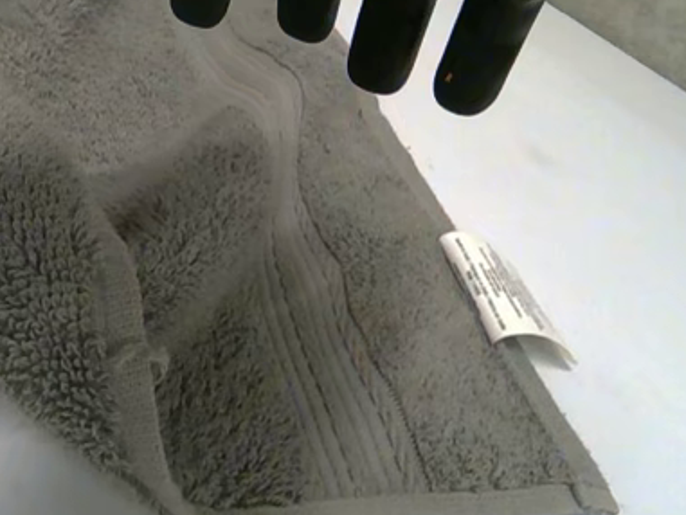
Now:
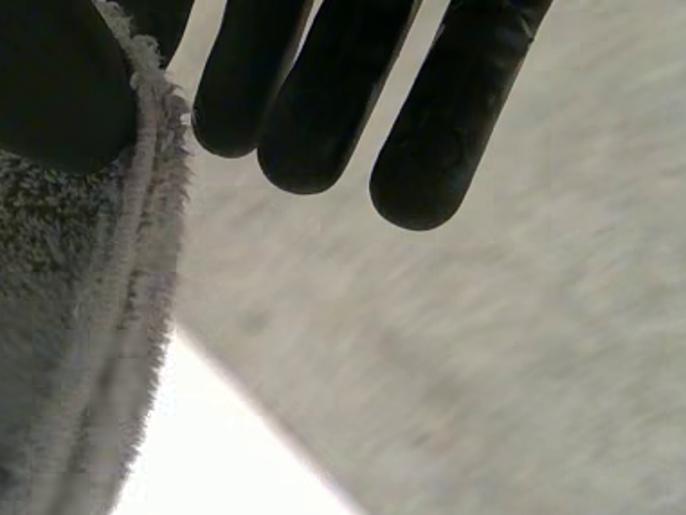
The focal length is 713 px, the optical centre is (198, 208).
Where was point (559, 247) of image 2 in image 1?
out of view
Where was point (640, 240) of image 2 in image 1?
out of view
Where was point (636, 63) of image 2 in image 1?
out of view
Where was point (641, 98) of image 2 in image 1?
out of view
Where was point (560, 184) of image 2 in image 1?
out of view
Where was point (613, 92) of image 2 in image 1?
out of view
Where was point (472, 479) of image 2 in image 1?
out of view
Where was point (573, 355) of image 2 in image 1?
out of view
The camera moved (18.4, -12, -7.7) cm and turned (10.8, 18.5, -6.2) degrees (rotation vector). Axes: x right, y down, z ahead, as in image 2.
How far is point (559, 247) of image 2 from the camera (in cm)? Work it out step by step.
In image 1: out of view, so can't triangulate
Depth by eye ≈ 64.4 cm
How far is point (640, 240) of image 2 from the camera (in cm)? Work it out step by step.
In image 1: out of view, so can't triangulate
Depth by eye ≈ 61.7 cm
